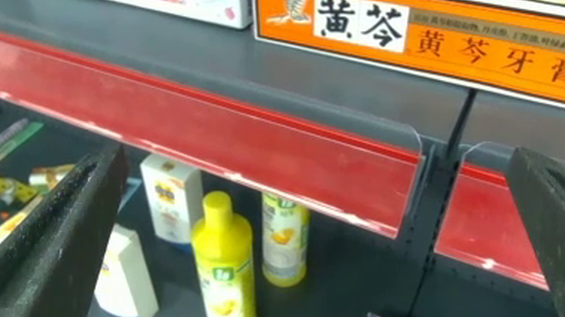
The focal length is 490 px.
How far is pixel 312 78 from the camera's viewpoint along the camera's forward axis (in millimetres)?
259

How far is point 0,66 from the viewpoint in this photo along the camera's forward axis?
31.8cm

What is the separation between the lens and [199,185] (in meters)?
0.631

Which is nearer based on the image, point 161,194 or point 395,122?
point 395,122

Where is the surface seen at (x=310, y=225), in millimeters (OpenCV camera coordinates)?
(41, 98, 711)

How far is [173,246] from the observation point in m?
0.687

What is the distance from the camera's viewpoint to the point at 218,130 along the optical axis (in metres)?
0.256

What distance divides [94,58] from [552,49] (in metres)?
0.238

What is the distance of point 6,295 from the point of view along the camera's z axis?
8.2cm

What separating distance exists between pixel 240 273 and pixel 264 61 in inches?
10.56

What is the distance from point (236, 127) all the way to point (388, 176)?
0.263 ft

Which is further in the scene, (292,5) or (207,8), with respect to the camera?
(207,8)

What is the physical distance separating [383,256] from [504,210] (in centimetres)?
48.3

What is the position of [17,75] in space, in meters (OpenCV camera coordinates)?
(-0.168, -0.053, 0.313)

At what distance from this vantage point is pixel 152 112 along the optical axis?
0.271 m

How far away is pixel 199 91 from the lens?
0.258 metres

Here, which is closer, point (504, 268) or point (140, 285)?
point (504, 268)

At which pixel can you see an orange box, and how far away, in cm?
[458, 27], 23.9 cm
